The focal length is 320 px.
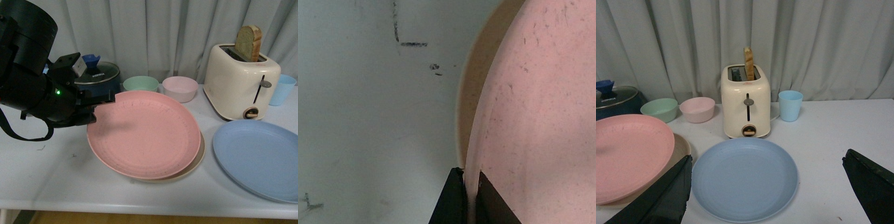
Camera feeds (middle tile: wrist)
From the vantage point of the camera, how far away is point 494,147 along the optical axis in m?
0.118

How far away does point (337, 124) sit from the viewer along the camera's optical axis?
0.176 meters

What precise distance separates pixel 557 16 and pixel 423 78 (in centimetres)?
9.0

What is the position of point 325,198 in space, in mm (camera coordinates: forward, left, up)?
(170, 65, -47)

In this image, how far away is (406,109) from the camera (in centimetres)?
18.8

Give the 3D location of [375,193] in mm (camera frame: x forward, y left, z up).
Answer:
(178, 40, -46)

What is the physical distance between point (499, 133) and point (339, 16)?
12.3 cm

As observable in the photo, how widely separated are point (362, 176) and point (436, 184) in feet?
0.142

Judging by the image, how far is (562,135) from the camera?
0.130 m

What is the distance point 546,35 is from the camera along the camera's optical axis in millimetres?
126

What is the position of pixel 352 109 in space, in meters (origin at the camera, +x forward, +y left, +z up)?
(0.179, 0.054, 0.001)

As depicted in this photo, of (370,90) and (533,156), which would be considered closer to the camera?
(533,156)

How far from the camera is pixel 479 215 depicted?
0.272 feet

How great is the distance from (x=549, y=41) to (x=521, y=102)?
27mm

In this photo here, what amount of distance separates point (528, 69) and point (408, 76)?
3.43 inches

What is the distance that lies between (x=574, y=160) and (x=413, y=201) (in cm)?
9.3

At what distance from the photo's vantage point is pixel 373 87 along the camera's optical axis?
184 millimetres

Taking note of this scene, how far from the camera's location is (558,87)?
5.10 inches

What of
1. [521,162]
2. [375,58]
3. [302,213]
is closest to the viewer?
[521,162]

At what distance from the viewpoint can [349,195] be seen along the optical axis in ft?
0.570

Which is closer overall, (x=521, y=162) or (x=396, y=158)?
(x=521, y=162)

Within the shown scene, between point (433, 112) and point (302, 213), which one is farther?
point (433, 112)

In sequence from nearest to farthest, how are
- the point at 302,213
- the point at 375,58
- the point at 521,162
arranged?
the point at 521,162 → the point at 302,213 → the point at 375,58
